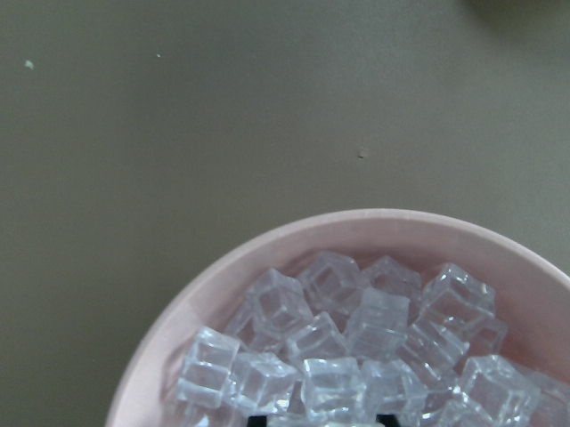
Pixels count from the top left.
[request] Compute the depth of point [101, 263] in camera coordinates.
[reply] 25.0 centimeters
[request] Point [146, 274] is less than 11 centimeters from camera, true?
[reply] no
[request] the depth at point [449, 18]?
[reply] 25.9 centimeters
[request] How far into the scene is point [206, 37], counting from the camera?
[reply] 26.3 centimeters
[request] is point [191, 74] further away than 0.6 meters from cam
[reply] no
